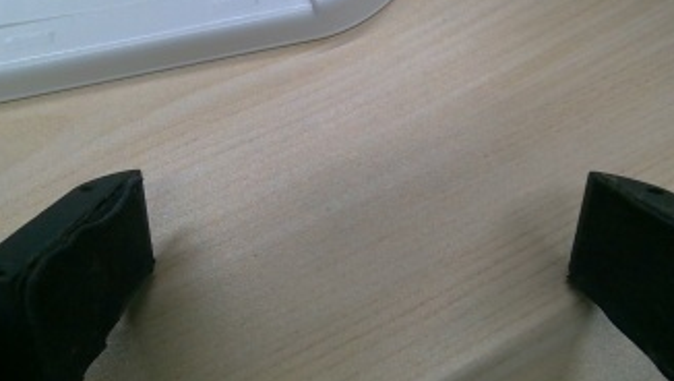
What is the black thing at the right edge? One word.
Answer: Gripper
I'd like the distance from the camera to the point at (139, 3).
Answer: 116 mm.
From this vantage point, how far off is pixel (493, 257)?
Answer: 102 mm.
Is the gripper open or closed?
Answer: Open, holding nothing.
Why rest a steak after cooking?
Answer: To help it keep its juices.
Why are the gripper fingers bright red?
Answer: They're black, not red.
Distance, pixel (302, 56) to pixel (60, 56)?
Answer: 62 mm.
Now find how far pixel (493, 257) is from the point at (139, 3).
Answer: 110 mm.
